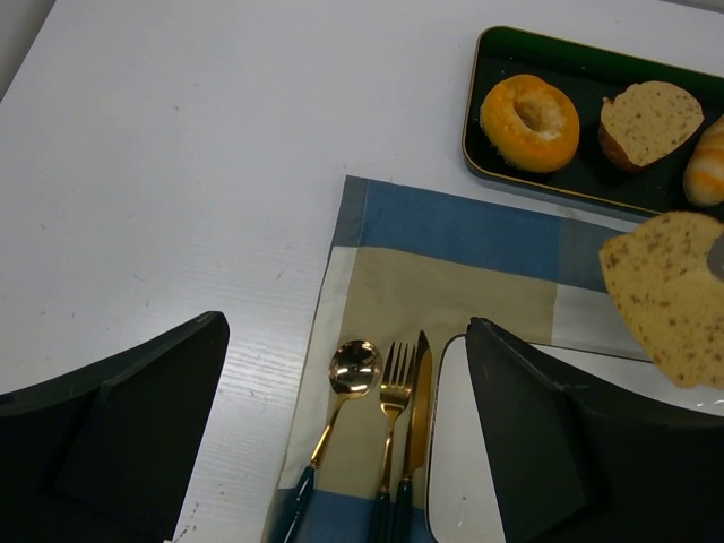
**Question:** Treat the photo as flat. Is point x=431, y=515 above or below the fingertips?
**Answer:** below

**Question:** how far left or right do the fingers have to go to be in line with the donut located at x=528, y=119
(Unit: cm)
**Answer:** right 16.1 cm

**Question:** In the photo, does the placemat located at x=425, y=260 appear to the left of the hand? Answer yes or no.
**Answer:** no

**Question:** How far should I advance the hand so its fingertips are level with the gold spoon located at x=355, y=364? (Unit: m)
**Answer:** 0.084 m

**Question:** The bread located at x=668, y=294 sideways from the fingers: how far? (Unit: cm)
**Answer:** right 19.1 cm

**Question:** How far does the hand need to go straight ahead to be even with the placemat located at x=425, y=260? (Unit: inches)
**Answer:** 6.7 in

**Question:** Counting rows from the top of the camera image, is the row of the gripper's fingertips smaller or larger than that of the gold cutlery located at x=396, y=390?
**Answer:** smaller

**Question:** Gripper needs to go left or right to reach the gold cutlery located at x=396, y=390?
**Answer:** right

